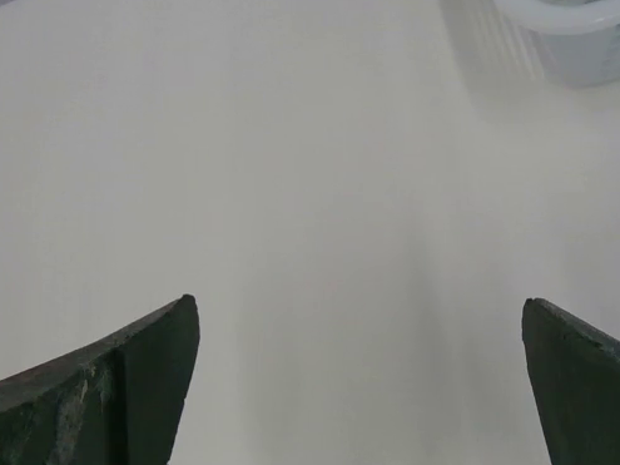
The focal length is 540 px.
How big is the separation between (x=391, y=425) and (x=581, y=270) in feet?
0.432

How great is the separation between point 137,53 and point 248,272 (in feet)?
0.798

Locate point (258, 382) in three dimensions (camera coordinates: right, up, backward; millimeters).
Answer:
(-29, -89, -326)

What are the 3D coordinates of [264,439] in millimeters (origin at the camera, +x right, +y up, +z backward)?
(-25, -118, -312)

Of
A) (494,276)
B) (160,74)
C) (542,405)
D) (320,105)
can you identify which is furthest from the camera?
(160,74)

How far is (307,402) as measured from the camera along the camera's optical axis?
0.309 metres

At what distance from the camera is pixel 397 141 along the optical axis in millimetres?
349

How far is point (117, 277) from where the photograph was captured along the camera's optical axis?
39.8 cm

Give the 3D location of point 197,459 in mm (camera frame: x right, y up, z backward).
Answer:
(-65, -133, -324)

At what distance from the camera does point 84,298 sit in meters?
0.403

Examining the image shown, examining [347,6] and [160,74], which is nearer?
[347,6]

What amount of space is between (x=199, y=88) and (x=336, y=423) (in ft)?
0.907

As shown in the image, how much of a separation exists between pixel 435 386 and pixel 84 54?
42.5 cm

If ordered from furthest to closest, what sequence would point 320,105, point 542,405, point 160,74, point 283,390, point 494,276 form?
point 160,74
point 320,105
point 283,390
point 494,276
point 542,405

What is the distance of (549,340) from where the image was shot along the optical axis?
4.80 inches

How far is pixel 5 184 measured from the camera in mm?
483

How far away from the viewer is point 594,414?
97mm

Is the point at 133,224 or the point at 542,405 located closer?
the point at 542,405

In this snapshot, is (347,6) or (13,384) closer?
(13,384)

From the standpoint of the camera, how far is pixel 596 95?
30.6 centimetres

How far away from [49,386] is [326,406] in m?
0.231

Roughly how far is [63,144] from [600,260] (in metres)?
0.420

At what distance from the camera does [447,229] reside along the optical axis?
0.313 meters
